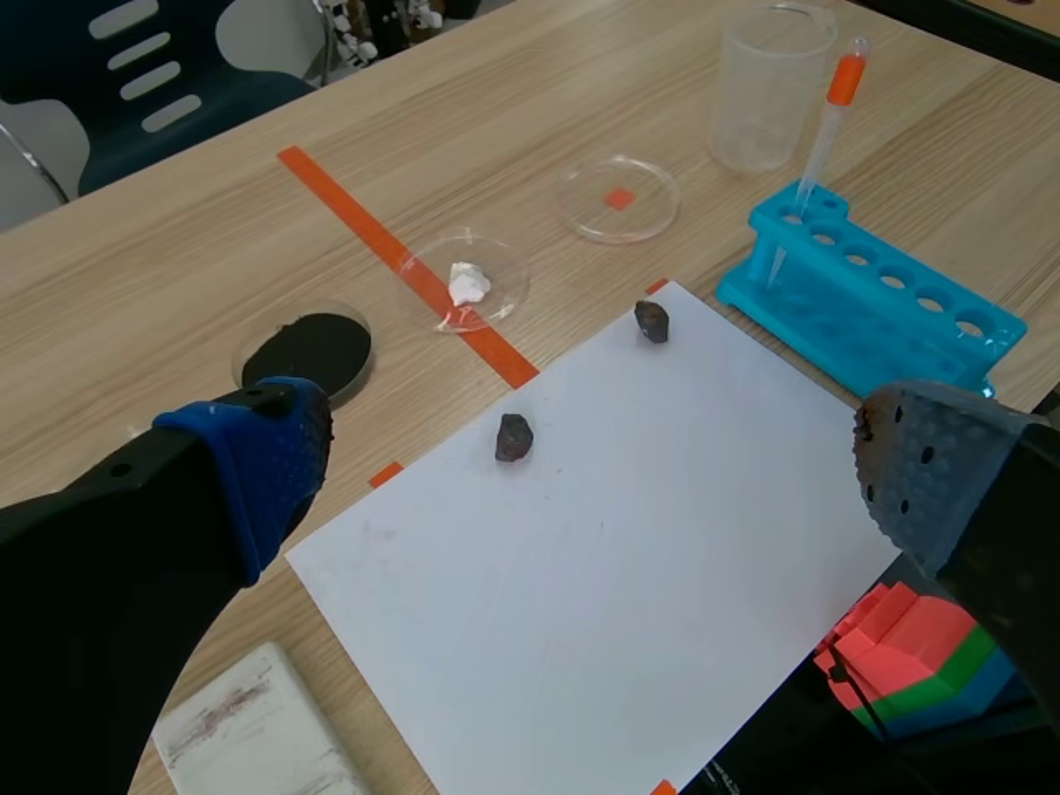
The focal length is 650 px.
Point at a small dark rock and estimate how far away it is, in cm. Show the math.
Position in the image: (514, 434)
Opposite edges: (514, 414), (514, 461)
Size in pixels = 461 - 414 = 47 px
True size: about 2.6 cm
Depth = focal length * true size / size in pixels = 650 * 2.6 / 47 = 36.0 cm
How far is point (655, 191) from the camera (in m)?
0.494
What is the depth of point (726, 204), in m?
0.483
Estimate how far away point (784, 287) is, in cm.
41.1
